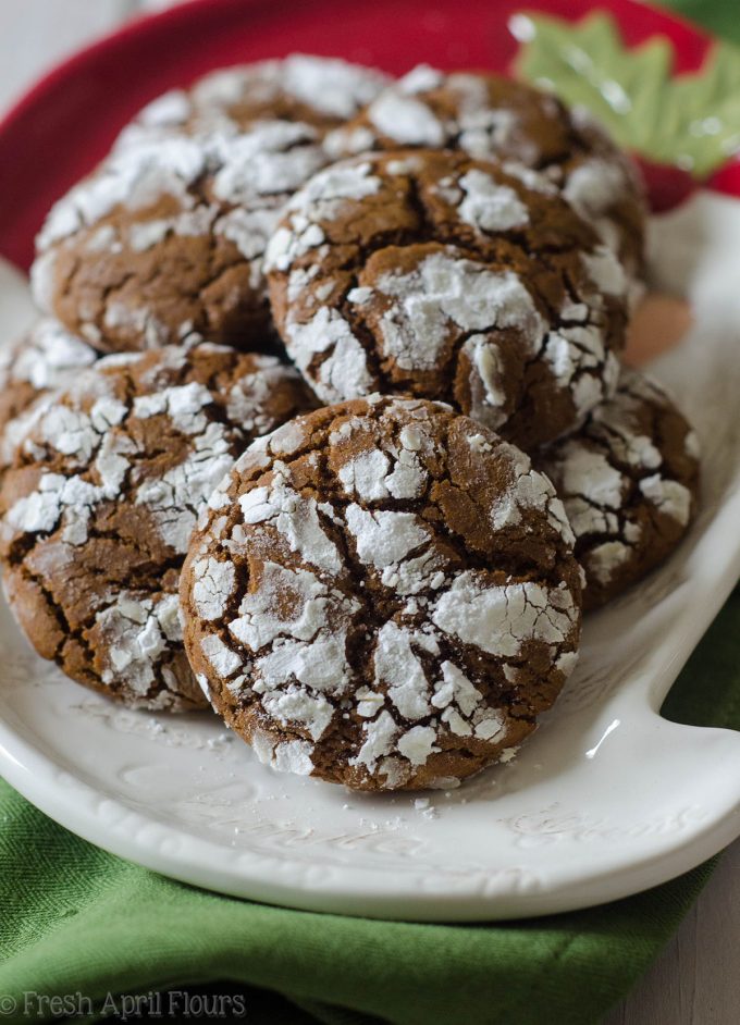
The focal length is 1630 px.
Q1. Estimate the cookie at 383,595's real width, not how big it looks in the image. Answer in inches. Tell me briefly.
A1. Maybe 2.5 inches.

Q2. Tell me the distance from the camera to the cookie at 383,595. Answer in inches. Tell me briefly.
A2. The camera is 10.3 inches from the cookie at 383,595.

